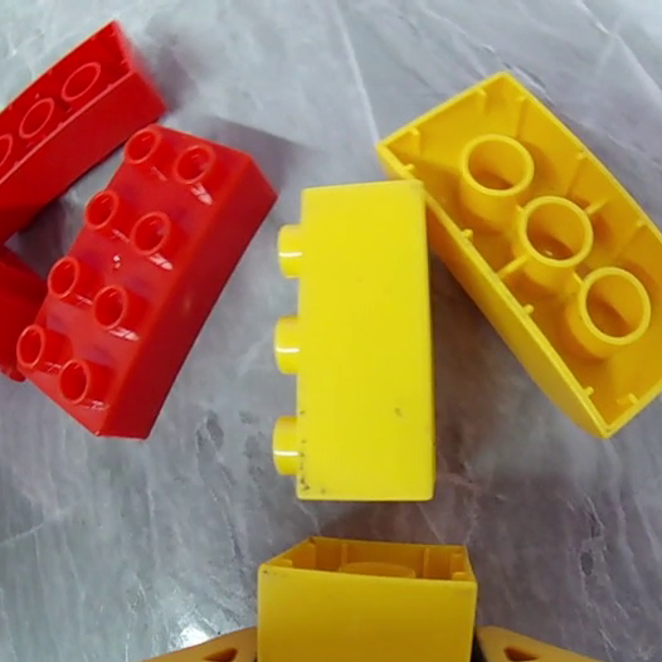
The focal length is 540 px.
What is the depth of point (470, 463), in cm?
10.2
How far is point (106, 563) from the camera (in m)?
0.111
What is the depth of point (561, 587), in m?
0.096
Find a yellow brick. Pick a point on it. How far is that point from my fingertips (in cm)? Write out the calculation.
Where the fingertips would meet: pixel (378, 649), depth ≈ 9.0 cm
Yellow brick: pixel (358, 346), depth ≈ 7.5 cm
Ahead = object depth - fingertip depth = 7.5 - 9.0 = -1.5 cm
Right of the fingertips ≈ -0.3 cm
Down from the fingertips ≈ -5.4 cm
Straight-line distance = √(ahead² + right² + down²) = √((-1.5)² + (-0.3)² + (-5.4)²) = 5.6 cm
